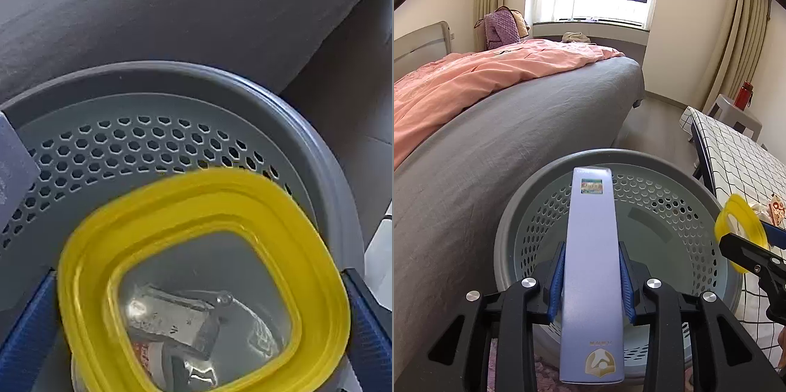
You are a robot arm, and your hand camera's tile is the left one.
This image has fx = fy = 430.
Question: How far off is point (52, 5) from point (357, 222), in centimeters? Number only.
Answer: 30.7

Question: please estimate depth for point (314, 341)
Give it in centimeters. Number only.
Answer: 10.4

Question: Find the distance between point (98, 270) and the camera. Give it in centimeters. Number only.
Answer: 11.7

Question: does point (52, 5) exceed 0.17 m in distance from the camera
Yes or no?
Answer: yes

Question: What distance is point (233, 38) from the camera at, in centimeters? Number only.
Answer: 46.6

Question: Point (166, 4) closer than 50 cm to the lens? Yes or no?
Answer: yes

